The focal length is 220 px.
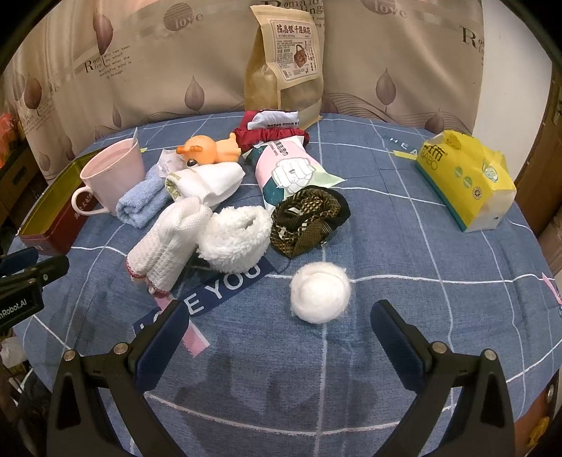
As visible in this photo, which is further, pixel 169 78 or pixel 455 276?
pixel 169 78

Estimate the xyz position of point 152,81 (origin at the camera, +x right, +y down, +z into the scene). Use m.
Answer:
(-0.322, -0.397, 0.363)

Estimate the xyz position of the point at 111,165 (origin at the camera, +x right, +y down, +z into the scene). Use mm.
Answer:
(-197, -86, 184)

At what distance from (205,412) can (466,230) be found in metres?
0.348

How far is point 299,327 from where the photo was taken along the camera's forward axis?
15.2 cm

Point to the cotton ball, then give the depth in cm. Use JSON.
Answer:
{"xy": [320, 292], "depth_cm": 13.9}

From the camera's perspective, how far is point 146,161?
33.0cm

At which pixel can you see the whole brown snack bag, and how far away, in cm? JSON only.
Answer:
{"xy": [285, 60], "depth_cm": 25.1}

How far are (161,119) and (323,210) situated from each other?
1.740 ft

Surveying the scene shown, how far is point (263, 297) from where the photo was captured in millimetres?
170

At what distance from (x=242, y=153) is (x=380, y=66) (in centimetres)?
36.9

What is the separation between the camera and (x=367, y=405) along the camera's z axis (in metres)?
0.108

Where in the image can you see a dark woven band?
(309, 218)

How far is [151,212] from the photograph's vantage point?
0.216 metres

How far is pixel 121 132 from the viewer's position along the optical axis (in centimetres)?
46.3

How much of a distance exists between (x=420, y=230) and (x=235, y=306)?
214 mm

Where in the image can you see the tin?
[49, 218]

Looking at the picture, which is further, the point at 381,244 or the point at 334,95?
the point at 334,95

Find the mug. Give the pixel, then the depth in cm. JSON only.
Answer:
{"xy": [112, 176], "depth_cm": 19.3}

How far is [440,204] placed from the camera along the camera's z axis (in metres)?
0.243

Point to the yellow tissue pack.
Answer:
(467, 179)

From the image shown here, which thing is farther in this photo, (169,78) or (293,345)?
(169,78)

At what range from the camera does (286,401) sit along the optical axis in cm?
11.5
